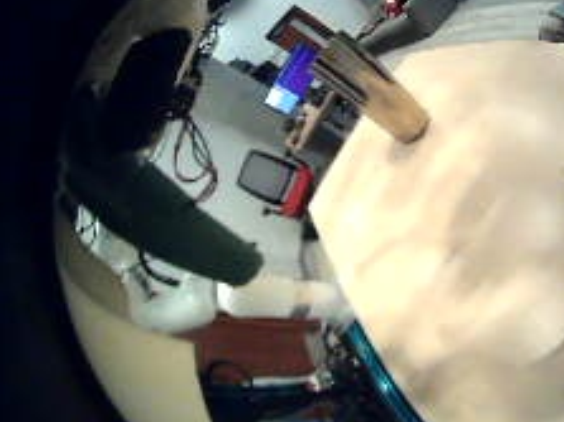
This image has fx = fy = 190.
I'd like the distance from the camera to the surface at (337, 314). About 17.8 inches
Could you check which is nearer to the camera, the surface at (385, 152) or the surface at (542, 92)? The surface at (542, 92)
What's the spatial distance between the surface at (337, 314) and the surface at (496, 74)? About 27.5 inches
How far into the scene is the surface at (496, 74), counting from the camera? About 6.0 inches
